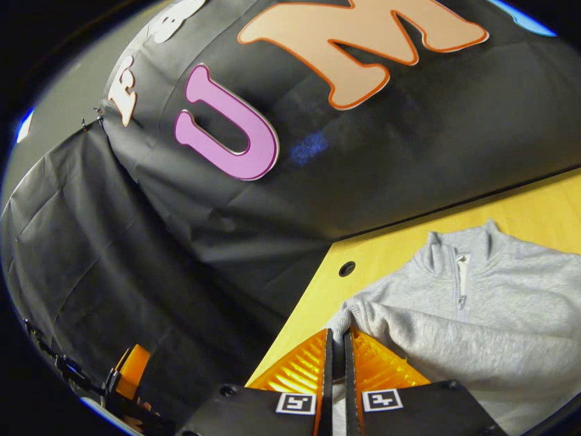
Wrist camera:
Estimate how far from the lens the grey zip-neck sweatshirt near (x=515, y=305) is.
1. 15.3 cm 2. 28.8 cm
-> 1
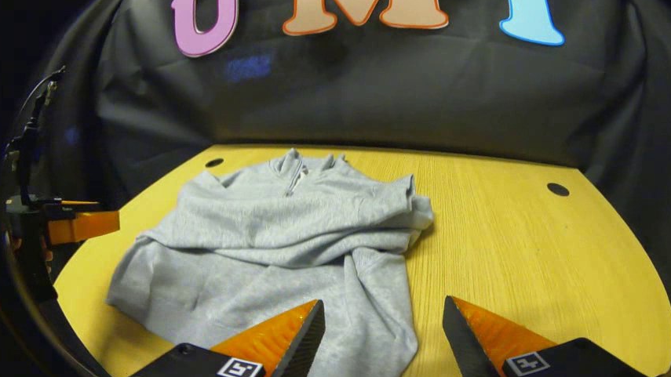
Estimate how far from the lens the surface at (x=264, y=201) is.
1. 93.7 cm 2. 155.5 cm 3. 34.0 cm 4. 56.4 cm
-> 3
